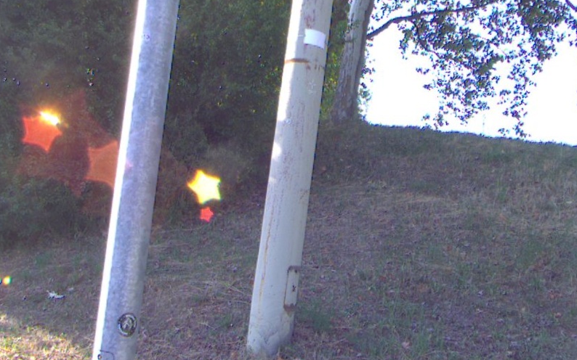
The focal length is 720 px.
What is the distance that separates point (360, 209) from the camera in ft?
32.2

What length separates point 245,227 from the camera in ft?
30.8

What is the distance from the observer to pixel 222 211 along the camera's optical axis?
10.1 meters

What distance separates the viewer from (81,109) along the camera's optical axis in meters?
9.82

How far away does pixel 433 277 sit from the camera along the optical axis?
23.7 feet

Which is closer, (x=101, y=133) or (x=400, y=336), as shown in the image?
(x=400, y=336)

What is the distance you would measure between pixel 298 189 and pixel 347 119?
8.62m

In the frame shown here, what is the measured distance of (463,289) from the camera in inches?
272

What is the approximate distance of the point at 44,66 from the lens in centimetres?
905

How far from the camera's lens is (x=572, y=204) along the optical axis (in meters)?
9.41

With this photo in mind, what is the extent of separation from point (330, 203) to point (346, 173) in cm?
161

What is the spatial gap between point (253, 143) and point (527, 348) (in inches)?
224

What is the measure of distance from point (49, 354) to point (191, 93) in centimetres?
482

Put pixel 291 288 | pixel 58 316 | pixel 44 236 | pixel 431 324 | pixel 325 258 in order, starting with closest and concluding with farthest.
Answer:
pixel 291 288
pixel 431 324
pixel 58 316
pixel 325 258
pixel 44 236

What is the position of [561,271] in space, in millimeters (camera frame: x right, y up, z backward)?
(2818, -902, -7260)

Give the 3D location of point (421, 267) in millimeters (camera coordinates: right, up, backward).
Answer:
(1424, -893, -7521)

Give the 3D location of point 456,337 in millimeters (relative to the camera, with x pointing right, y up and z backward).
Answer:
(1436, -1283, -5951)

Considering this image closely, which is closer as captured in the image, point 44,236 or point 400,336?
point 400,336

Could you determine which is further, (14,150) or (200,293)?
(14,150)

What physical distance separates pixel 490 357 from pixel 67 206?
5659mm

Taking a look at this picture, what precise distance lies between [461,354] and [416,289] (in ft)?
4.60

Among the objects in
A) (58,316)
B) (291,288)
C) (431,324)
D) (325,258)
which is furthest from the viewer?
(325,258)

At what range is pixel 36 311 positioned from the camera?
272 inches
